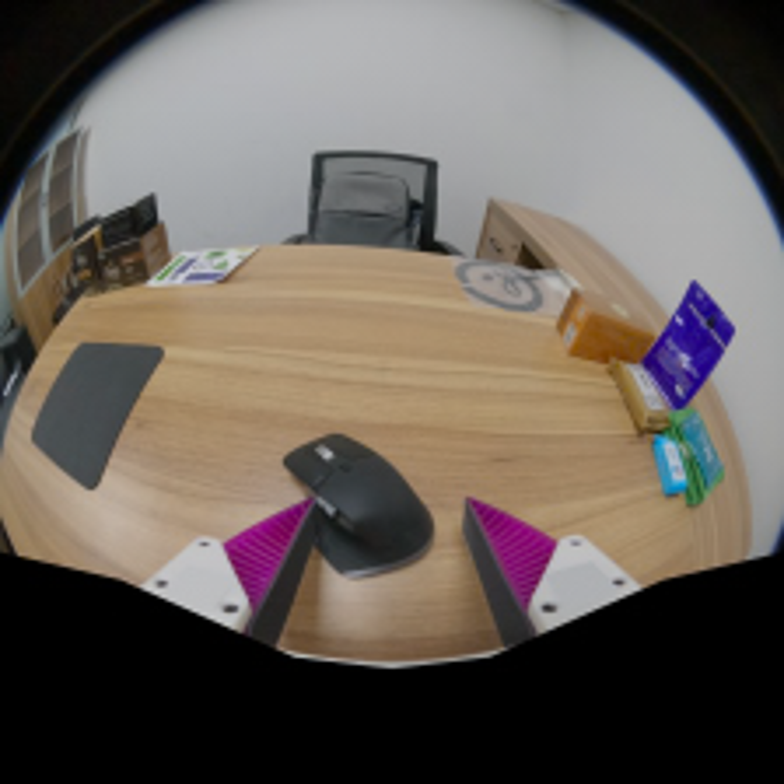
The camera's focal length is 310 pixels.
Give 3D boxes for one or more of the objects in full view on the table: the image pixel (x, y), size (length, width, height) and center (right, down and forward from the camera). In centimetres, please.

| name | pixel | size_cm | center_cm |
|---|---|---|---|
| black computer mouse | [372, 519] | [10.7, 7.4, 4.5] | [-2.3, 7.5, 20.3] |

